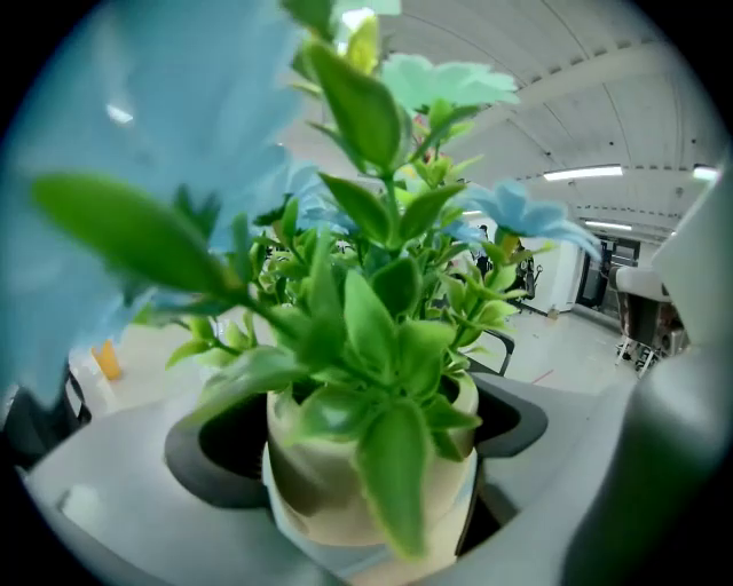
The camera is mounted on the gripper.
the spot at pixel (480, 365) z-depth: 83.3 centimeters
